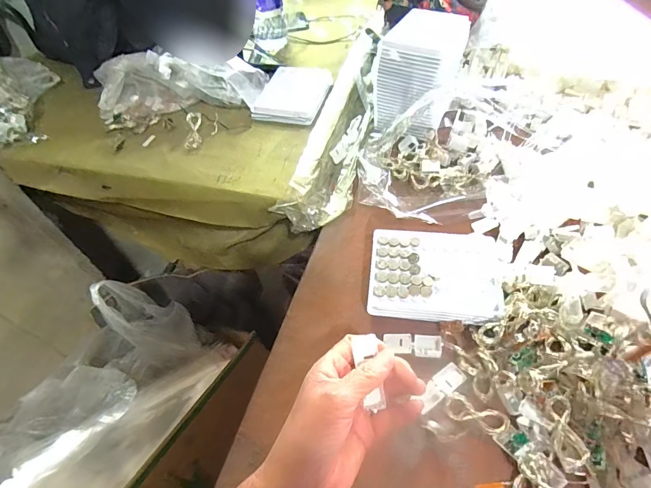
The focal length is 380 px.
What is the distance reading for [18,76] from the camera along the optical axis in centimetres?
72.7

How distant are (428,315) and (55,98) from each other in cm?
74.2

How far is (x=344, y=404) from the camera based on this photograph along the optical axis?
250 mm

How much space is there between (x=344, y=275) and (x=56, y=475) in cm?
51.4

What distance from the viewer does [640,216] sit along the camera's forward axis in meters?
0.381

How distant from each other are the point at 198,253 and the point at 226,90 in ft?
0.859

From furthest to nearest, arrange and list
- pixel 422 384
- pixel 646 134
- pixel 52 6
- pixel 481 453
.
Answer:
pixel 52 6 > pixel 646 134 > pixel 481 453 > pixel 422 384

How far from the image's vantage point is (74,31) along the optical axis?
0.680 meters

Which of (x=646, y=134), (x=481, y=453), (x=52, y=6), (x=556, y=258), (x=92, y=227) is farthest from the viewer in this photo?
(x=92, y=227)

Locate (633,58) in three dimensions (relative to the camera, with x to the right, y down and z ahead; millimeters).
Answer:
(540, -324, 653)

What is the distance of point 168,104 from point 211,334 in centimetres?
44.1

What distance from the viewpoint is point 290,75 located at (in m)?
0.646

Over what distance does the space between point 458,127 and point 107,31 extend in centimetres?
59.1

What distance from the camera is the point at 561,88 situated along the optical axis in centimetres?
60.1

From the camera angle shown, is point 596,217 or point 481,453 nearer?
point 481,453

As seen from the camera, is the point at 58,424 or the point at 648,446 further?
the point at 58,424

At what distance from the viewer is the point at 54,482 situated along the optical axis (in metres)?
0.559

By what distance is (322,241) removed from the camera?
479 millimetres

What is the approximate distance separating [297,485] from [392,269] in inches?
8.72

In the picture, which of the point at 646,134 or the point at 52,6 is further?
the point at 52,6

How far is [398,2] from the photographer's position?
2.007ft

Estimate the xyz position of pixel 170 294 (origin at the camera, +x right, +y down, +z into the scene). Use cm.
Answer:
(-32.1, 10.6, 81.2)

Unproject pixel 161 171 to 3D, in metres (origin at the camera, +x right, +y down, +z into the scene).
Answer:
(-0.217, -0.096, 0.522)
